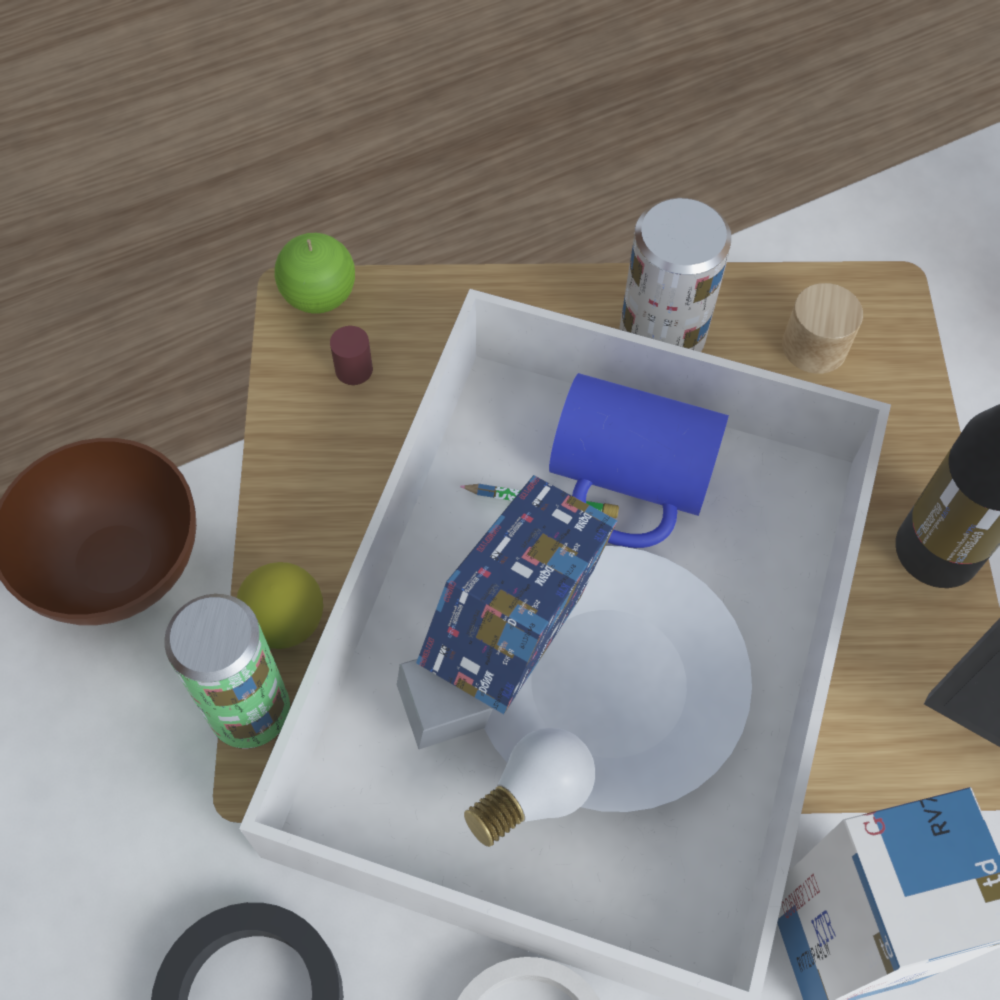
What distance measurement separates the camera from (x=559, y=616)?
2.442 feet

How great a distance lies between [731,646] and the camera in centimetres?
82.3

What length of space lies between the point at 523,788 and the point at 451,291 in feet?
1.38

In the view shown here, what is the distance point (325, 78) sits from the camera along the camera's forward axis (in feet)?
6.52

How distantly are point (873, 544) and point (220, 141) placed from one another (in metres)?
1.38

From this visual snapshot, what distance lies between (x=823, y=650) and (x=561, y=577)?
6.97 inches

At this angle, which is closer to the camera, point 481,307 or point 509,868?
point 509,868

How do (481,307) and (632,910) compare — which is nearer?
(632,910)

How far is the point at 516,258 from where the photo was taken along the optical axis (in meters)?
1.82

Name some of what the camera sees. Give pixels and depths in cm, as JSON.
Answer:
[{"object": "can", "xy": [228, 669], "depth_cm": 69.5}, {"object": "bowl", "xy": [96, 531], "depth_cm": 87.8}]

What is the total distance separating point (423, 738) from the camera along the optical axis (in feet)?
2.49

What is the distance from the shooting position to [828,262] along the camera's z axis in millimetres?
1000

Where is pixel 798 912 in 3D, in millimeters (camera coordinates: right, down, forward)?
(169, 234, 714)

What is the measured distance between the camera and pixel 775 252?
1005mm

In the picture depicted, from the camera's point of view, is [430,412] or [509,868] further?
[430,412]

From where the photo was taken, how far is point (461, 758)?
806 millimetres

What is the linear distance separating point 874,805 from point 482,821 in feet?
0.85

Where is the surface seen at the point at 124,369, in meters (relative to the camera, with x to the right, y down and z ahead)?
(-0.515, -0.179, 1.729)
